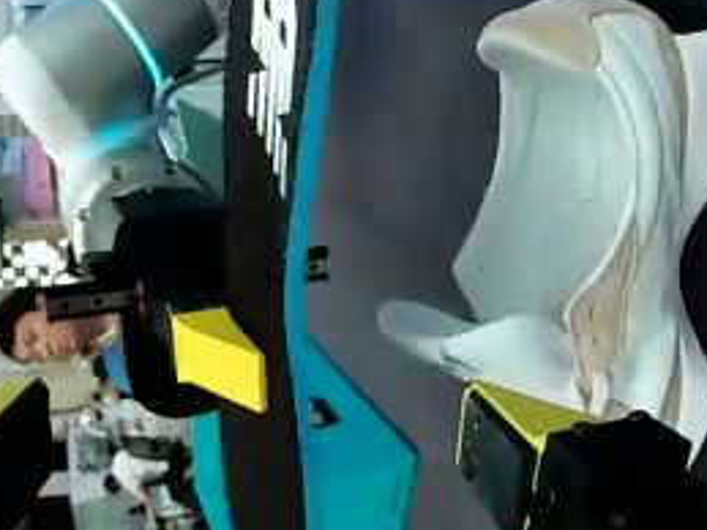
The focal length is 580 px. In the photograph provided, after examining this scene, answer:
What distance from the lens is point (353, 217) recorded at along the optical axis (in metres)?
0.603

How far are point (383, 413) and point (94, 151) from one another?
0.381 m

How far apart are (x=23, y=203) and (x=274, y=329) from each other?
7.700 metres

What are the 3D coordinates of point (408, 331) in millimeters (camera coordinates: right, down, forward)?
(20, 25, 212)

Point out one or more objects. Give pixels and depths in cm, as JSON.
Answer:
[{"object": "insole", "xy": [271, 187], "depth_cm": 14.9}]

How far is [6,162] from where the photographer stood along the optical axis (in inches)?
246.41

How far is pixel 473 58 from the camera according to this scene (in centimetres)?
39.5

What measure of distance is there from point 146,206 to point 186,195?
33 millimetres

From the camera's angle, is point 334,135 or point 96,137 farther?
point 334,135

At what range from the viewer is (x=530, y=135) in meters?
0.259

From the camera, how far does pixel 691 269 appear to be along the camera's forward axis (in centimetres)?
26.2

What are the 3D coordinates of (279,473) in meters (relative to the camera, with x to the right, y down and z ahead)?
(-0.021, 0.067, 0.174)

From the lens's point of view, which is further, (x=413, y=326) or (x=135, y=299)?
(x=135, y=299)

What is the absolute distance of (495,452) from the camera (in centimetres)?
9.2

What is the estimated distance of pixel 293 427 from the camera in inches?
6.33

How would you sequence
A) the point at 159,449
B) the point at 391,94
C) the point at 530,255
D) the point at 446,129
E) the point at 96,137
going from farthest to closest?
the point at 159,449 > the point at 391,94 > the point at 446,129 > the point at 96,137 > the point at 530,255

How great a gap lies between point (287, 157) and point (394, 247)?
39.8cm

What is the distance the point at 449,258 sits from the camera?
0.460m
